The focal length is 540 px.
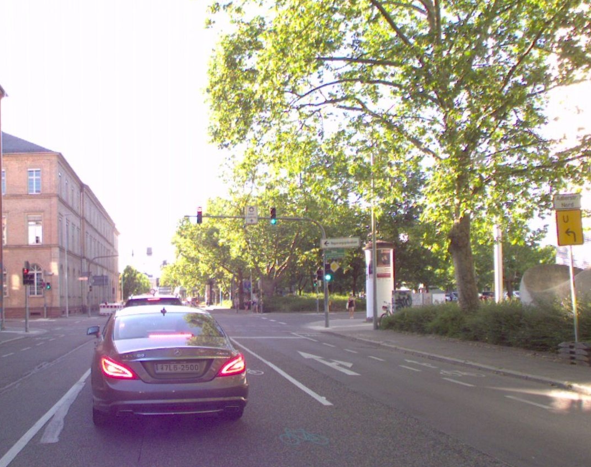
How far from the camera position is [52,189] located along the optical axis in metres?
41.6

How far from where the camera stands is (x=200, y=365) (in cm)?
566

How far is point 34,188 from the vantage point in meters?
41.4

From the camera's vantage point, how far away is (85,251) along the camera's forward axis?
175 feet

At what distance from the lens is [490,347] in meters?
15.9

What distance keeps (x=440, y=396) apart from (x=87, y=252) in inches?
2102

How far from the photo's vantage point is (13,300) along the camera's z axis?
39779 mm

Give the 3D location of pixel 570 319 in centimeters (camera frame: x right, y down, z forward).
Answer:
(568, 195, 1343)

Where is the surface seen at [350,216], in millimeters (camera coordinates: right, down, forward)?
(3969, -1228, 48444)

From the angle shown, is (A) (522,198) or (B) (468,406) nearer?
(B) (468,406)

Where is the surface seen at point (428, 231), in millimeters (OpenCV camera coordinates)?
(4047, 20, 19524)

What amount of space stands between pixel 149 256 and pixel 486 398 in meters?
40.9

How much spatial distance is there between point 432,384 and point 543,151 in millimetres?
14351

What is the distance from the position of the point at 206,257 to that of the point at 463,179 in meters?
53.2

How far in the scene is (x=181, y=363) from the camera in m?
5.63

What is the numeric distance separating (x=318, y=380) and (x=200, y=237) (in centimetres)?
6338

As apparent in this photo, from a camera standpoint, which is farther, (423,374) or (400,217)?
(400,217)

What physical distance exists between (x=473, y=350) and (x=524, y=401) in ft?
22.0

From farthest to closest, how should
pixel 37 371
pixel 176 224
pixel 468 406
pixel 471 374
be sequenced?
1. pixel 176 224
2. pixel 471 374
3. pixel 37 371
4. pixel 468 406

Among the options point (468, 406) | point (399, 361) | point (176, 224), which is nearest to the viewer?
point (468, 406)

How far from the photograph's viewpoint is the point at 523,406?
27.0 ft

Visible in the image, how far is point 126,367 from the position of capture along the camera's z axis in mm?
5297

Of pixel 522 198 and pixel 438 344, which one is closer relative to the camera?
pixel 438 344
